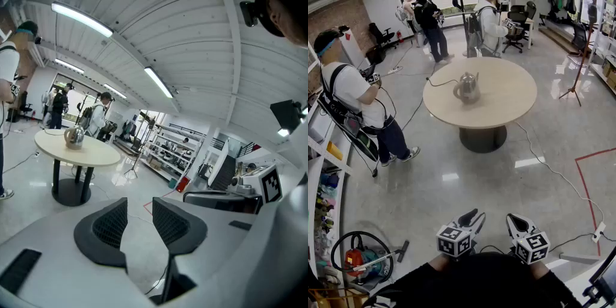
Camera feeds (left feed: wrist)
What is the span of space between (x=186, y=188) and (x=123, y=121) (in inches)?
215.86

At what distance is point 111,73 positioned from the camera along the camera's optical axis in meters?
2.619

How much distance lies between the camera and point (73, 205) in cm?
75.4

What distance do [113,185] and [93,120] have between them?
131.0cm

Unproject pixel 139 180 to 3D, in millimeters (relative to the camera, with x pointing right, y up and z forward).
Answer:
(-376, -738, 2407)

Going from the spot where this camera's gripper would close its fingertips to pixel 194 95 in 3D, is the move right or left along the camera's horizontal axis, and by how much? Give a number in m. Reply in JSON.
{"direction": "right", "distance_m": 1.285}

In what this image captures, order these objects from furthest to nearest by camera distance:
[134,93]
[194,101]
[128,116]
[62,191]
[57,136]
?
[128,116]
[134,93]
[194,101]
[62,191]
[57,136]

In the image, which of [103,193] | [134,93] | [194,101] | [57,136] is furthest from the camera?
[134,93]

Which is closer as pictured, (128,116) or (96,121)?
(96,121)

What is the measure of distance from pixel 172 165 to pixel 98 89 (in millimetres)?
5746

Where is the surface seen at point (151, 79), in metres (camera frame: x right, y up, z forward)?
(0.012, 2.405, 2.458)

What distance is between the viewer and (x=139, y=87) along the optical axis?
3.205m

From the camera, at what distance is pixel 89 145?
899mm

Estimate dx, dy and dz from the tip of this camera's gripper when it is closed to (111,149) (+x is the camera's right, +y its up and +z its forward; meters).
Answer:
(-0.599, 0.132, 1.127)

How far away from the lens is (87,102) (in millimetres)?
4057

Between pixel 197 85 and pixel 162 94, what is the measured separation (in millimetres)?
1534

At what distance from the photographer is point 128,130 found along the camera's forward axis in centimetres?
602.2

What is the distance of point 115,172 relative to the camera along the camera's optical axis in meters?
2.132

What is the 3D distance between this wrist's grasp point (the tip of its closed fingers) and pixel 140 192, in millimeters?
1966

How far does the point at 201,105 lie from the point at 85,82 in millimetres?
5764

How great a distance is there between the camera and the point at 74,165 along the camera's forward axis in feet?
4.714

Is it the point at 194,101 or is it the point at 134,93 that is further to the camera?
the point at 134,93

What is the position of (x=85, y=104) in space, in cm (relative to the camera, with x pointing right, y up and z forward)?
(-389.4, 295.4, 403.1)

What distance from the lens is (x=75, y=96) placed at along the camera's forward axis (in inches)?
133.82

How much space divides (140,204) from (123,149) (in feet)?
12.139

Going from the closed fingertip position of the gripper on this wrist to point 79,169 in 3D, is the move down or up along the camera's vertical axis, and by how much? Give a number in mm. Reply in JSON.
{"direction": "down", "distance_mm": 183}

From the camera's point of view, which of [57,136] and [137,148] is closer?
[57,136]
